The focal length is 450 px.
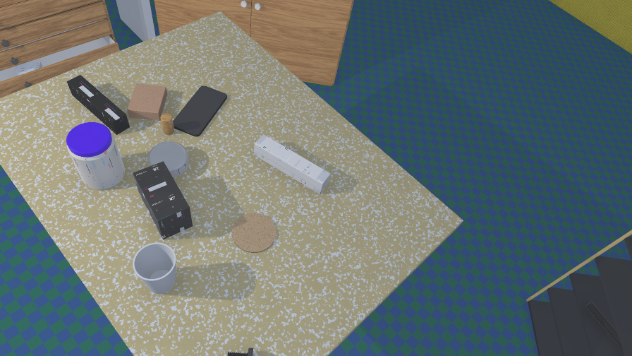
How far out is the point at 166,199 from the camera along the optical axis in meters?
0.893

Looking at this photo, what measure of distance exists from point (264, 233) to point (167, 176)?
0.235m

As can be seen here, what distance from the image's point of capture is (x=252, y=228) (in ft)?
3.179

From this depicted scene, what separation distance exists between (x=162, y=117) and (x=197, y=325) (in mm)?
485

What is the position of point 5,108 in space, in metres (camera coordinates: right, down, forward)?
(-0.734, -0.165, 1.058)

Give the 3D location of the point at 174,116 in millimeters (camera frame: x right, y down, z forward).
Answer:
(-354, -155, 1120)

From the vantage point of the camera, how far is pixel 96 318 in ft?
4.949

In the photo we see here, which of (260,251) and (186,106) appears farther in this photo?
(186,106)

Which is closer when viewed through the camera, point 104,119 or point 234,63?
point 104,119

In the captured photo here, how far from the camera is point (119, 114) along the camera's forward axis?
1.038 meters

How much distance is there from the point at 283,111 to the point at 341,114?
3.501ft

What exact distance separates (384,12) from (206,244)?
2.266m

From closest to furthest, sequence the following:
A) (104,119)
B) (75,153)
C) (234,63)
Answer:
(75,153), (104,119), (234,63)

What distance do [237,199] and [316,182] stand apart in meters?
0.183

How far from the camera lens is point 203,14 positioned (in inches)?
79.95

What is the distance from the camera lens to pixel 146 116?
109.2 cm

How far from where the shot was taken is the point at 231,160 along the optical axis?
1.068 meters

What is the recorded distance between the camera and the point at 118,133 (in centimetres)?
106.0

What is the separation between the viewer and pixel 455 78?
2508mm

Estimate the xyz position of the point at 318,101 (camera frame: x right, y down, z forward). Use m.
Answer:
(0.007, -0.210, 1.224)

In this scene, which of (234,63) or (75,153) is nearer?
(75,153)

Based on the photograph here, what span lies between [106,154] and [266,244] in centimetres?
37.1

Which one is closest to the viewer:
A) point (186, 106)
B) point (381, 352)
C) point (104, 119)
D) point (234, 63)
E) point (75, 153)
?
point (75, 153)
